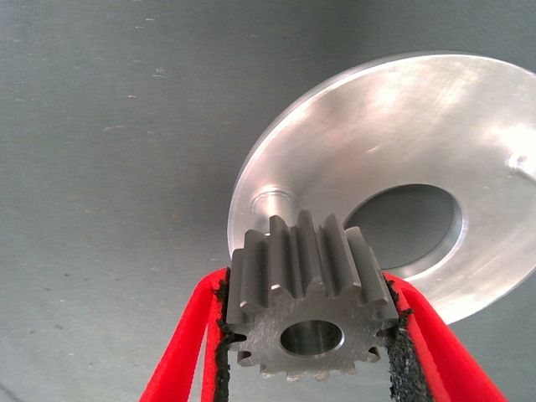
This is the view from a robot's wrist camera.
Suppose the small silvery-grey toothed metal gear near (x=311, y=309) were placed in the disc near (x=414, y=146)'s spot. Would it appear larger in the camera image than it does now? no
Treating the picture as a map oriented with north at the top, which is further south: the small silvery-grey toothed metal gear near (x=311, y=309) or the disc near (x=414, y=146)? the small silvery-grey toothed metal gear
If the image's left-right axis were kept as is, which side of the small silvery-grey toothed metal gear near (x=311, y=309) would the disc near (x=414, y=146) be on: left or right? right
